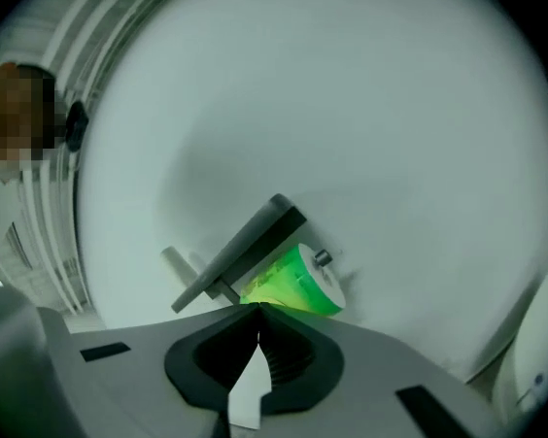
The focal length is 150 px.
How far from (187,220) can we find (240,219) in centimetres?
13.4

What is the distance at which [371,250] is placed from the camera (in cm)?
20.9

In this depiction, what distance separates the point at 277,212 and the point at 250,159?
14.0 cm

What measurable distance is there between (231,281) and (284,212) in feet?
0.687

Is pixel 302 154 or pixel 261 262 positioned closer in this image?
pixel 302 154

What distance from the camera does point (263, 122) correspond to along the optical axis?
22.3 cm

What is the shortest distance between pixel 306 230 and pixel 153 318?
0.721m

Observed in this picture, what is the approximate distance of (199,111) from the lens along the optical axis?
0.807 ft

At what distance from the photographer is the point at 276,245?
0.245 meters

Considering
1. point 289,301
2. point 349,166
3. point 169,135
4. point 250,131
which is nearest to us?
point 289,301

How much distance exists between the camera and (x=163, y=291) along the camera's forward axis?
0.360 meters

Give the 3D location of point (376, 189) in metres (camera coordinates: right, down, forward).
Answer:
(0.153, -0.044, 0.198)

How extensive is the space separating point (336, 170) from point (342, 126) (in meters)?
0.069

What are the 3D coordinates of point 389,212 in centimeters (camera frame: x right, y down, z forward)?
(17.5, -1.2, 19.6)

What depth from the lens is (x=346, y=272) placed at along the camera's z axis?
0.732 ft

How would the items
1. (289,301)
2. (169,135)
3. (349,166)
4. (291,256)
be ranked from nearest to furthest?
1. (289,301)
2. (291,256)
3. (349,166)
4. (169,135)

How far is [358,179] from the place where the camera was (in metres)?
0.203

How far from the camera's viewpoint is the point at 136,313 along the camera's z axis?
491 millimetres

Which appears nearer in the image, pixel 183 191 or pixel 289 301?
pixel 289 301

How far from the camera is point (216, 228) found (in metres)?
0.273

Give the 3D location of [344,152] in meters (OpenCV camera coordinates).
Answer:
(0.105, -0.098, 0.202)

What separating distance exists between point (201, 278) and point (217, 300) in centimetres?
17.5

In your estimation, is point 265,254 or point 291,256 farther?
point 265,254
